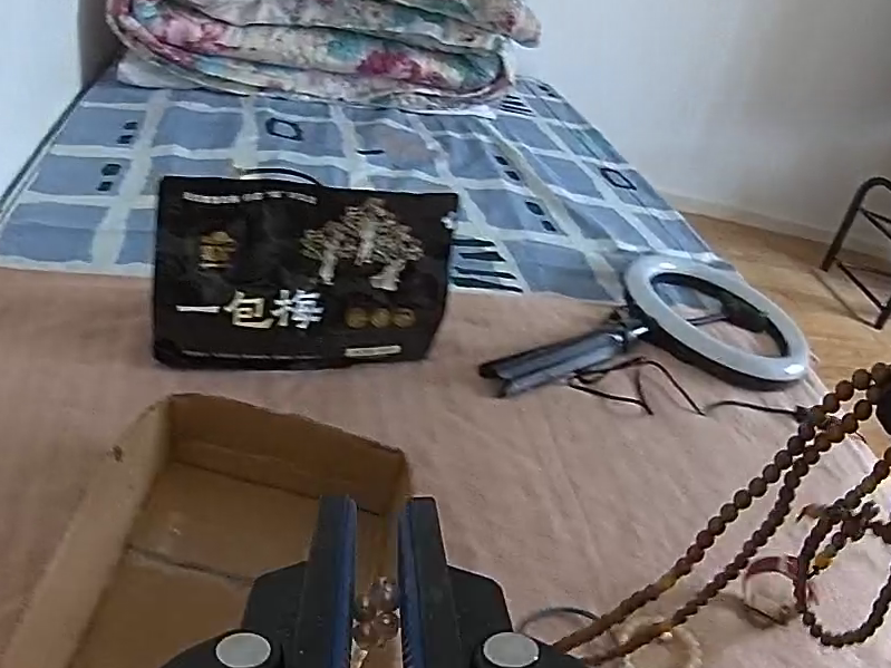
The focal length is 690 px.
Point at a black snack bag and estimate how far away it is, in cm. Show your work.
Position in the image: (267, 274)
Edges: (154, 270), (448, 277)
Apparent size = √((448 - 154)² + (277 - 270)²) = 294 px
Actual size ≈ 23.0 cm
Depth = focal length × actual size / apparent size = 690 × 23.0 / 294 = 54.0 cm
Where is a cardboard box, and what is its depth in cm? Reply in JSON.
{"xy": [211, 491], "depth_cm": 43.6}
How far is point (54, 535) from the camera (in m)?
0.384
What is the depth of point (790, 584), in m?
0.451
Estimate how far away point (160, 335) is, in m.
0.508
